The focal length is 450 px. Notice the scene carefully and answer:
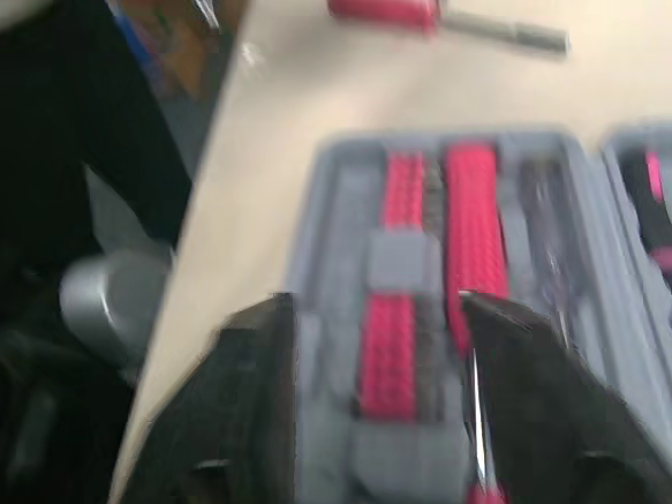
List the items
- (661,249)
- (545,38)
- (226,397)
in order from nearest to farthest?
(226,397) → (661,249) → (545,38)

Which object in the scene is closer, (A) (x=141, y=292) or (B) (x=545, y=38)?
(B) (x=545, y=38)

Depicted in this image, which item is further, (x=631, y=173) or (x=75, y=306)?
(x=75, y=306)

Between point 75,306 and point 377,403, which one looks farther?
point 75,306

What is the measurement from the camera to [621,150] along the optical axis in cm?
19.3

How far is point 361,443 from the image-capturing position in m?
0.142

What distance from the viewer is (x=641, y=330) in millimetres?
142

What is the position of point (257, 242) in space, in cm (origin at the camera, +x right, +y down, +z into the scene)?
(-3.7, -0.4, 21.8)

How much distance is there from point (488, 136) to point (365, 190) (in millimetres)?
61

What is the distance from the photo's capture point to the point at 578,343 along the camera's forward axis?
0.148 metres

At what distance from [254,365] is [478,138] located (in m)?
0.174

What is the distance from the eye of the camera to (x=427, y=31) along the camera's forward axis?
30.6 cm

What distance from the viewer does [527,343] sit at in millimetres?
70

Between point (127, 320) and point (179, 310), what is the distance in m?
0.140

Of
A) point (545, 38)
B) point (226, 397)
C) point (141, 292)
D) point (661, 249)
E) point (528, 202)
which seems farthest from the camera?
point (141, 292)

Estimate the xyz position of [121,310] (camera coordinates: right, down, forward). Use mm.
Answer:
(-148, 41, 317)

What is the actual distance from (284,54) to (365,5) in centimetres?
6.9

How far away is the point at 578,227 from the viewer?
0.563 ft

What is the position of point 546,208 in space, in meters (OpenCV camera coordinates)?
(0.087, -0.018, 0.185)

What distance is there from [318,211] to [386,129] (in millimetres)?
79

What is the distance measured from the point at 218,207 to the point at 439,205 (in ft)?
0.374

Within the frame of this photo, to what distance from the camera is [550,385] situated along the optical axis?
6.2 cm

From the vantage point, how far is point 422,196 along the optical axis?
0.196m
